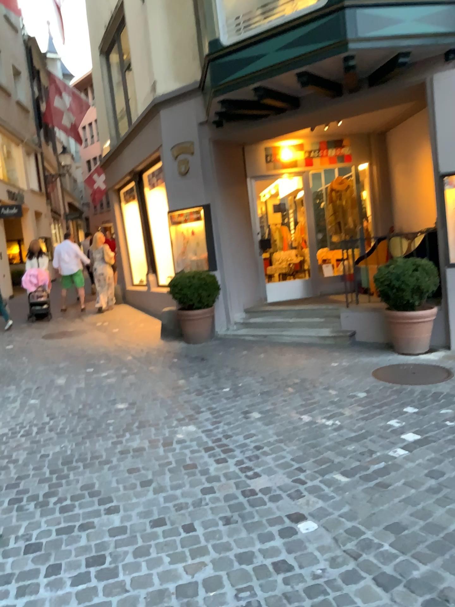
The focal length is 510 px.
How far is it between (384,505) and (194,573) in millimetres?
1027

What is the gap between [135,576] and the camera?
2.17 meters

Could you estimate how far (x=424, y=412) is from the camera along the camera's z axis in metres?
3.81

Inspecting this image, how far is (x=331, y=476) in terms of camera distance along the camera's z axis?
2.91 m

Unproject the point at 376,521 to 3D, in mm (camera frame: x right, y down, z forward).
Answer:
(721, 1077, 2422)

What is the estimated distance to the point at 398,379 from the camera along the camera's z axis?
15.5 ft

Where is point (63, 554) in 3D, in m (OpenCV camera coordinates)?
(-0.76, 1.20, 2.35)

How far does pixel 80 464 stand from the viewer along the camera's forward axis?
335 cm

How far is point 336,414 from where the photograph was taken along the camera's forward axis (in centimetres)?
391

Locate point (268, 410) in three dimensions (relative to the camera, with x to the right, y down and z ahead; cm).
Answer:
(34, 93, 416)

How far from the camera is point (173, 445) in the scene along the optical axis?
3568 mm

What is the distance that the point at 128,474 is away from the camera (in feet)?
10.3

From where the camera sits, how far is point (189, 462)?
10.7 feet

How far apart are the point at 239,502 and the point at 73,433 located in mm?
1782

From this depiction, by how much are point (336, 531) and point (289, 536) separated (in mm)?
224
